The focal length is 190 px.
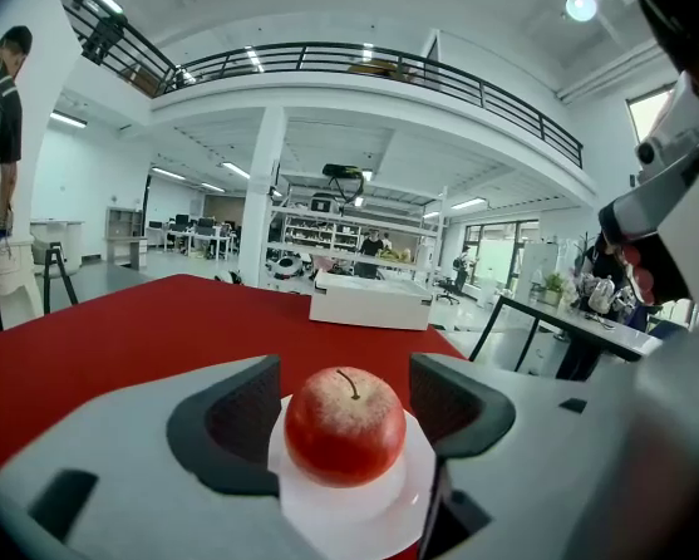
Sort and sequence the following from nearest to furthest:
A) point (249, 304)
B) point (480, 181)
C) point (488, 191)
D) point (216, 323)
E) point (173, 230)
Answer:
point (216, 323) → point (249, 304) → point (480, 181) → point (488, 191) → point (173, 230)

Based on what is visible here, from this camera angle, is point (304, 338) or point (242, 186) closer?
point (304, 338)

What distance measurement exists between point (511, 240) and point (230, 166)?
7404 millimetres

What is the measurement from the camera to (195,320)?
0.903ft

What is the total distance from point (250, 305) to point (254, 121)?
336.0cm

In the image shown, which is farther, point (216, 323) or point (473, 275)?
point (473, 275)

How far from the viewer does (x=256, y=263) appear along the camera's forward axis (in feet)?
6.532

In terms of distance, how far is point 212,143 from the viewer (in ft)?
9.274

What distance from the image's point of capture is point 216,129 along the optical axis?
2335 mm

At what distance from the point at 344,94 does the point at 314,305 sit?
241.4 cm

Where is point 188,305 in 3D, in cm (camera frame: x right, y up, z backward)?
(-32.1, -5.8, -31.3)

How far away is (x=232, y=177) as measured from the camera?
458.8 centimetres

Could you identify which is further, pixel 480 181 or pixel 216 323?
pixel 480 181

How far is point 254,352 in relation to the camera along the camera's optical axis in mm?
248

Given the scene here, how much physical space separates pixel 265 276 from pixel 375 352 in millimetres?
2148

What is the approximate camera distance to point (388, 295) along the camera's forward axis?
363 mm

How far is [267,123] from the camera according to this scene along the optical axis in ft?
5.335

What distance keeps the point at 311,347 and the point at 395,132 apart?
9.046ft

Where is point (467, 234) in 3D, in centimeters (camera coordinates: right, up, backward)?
(390.5, 145.8, -557.2)

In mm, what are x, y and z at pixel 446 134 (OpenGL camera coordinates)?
(1156, 1686, -1728)

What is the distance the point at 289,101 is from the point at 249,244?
1.730 m

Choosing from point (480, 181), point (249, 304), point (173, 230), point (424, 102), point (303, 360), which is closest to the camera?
point (303, 360)

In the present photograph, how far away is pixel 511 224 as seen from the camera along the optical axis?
14.364ft
